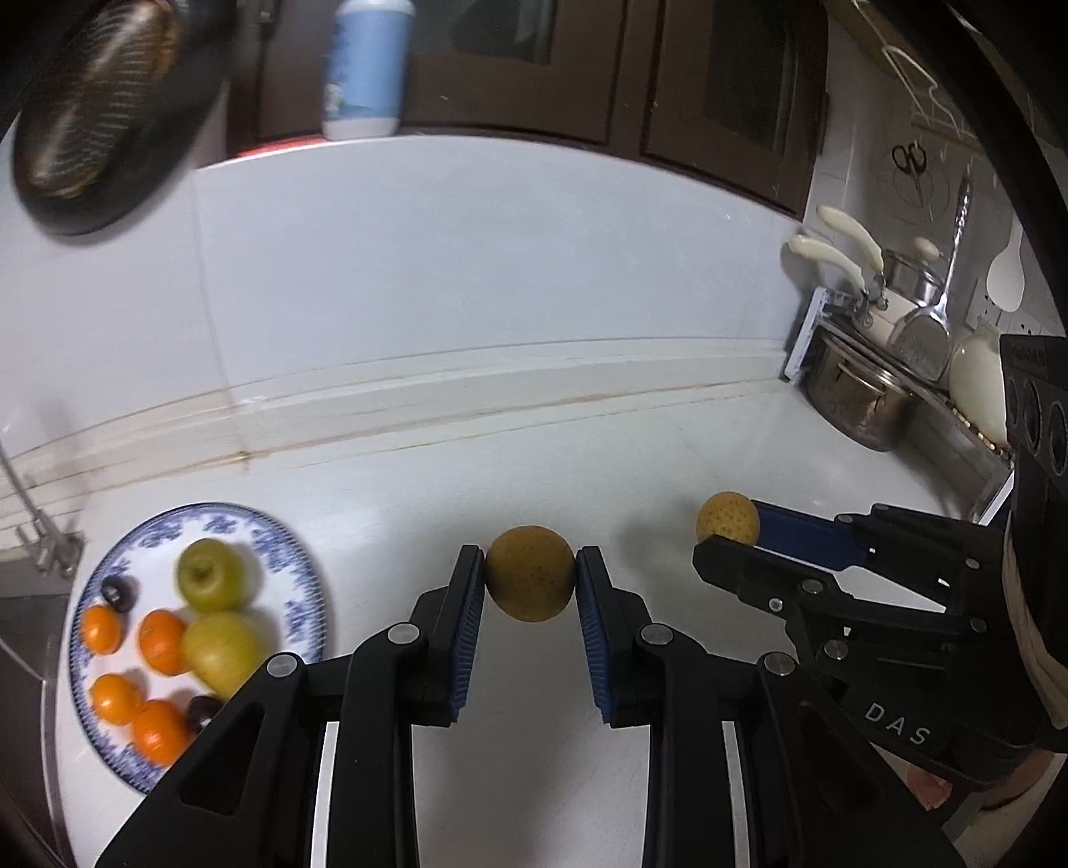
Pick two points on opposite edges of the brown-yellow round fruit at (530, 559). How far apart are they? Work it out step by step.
Physical size ≈ 3.0 cm
Opposite edges: (530, 525), (530, 621)
Size in pixels = 621 - 525 = 96 px
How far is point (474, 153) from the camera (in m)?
0.248
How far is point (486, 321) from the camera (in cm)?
34.8
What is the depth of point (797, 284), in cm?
47.7
